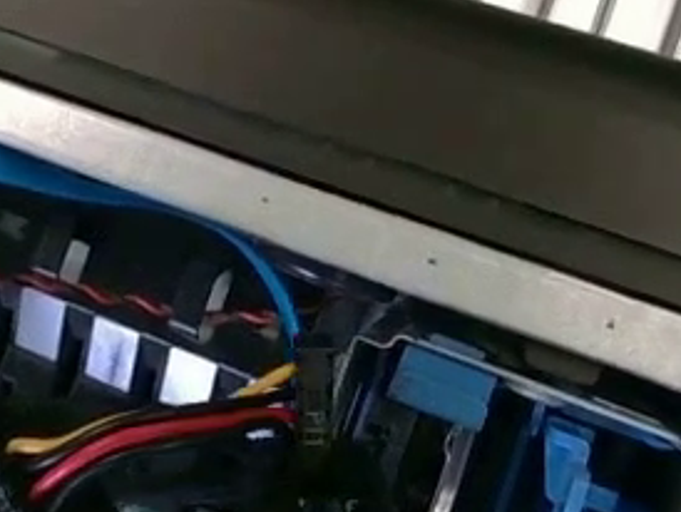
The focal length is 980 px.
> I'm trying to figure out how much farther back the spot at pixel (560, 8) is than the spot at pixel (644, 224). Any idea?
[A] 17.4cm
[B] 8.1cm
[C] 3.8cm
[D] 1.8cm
A
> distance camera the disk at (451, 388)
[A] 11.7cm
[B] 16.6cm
B
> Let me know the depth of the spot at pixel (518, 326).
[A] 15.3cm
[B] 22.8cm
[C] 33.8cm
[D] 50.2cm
A
